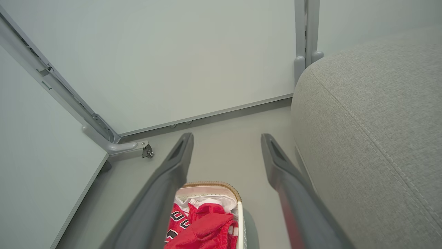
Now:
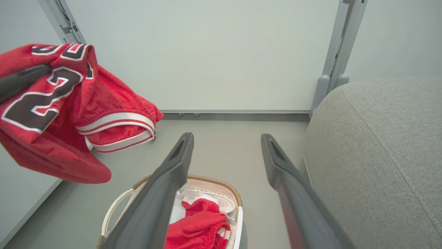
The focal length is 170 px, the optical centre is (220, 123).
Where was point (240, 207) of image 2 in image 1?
[239, 202]
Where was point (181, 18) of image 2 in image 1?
[147, 35]
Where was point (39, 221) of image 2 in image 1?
out of view
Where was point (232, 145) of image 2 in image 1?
[227, 143]
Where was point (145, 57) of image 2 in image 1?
[124, 80]
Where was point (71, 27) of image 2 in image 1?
[48, 69]
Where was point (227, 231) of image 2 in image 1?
[236, 227]
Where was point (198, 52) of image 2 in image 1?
[173, 63]
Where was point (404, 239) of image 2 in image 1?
[384, 203]
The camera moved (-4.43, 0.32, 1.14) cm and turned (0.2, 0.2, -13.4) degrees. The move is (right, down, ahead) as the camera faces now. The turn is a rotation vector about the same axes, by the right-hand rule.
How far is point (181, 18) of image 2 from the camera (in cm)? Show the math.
Same point in image 1: (147, 35)
Lens distortion: small
With the camera's turn undone = (147, 35) rotated by (-0.2, -0.2, 13.4) degrees = (169, 21)
Disparity in x = 169 - 181 = -12 px
Pixels from centre = 169 - 220 = -51 px
Depth = (focal length * move right - pixels from centre * move ahead) / disparity = (170 * (-4.43) - (-51) * 1.14) / (-12) = (-753.1 - (-58.14)) / (-12) = -694.96 / (-12) = 57.9 cm
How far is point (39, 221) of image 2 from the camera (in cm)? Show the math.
Same point in image 1: out of view, so can't triangulate
Estimated depth ~ 53.9 cm
